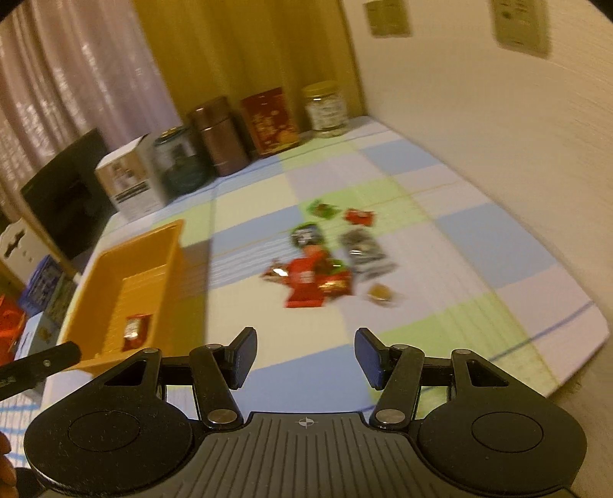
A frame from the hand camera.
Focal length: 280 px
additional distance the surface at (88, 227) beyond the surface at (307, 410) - 57.1cm
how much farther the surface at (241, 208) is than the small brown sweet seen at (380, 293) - 23.3cm
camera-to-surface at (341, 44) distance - 60.4cm
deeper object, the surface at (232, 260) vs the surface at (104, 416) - The surface at (232, 260)
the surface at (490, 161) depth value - 35.4cm
